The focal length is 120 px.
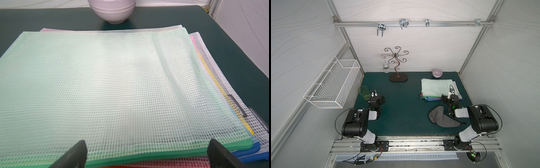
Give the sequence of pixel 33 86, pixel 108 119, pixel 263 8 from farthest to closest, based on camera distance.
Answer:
pixel 263 8 > pixel 33 86 > pixel 108 119

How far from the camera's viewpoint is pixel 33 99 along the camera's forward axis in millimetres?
190

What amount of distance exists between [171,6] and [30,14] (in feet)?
1.423

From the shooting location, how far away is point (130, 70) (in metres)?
0.224

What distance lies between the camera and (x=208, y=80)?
0.205 metres

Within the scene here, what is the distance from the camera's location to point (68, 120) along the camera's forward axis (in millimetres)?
170

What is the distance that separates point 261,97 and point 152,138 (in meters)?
0.198

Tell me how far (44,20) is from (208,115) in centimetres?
44.7

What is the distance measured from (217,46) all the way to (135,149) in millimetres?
277

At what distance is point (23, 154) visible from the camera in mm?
148

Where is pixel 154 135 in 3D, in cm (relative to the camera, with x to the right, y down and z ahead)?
(2.5, 6.0, 15.5)

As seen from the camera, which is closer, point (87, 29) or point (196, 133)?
point (196, 133)

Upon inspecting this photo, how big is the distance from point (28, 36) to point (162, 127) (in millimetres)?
338

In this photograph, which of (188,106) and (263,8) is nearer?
(188,106)

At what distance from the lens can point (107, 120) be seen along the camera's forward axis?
0.169m

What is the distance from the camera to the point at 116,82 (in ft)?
0.677

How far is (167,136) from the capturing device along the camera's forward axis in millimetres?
154

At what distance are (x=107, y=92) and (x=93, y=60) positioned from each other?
0.078 meters

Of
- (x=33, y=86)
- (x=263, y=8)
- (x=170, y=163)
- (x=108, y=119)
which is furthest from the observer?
(x=263, y=8)

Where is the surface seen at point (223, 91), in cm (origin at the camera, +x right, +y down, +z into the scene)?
(14.8, 1.2, 19.5)

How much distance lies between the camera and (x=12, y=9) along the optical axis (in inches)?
15.17

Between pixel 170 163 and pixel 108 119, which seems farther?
pixel 108 119

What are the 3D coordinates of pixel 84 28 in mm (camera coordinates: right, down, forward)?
(-127, -133, 318)
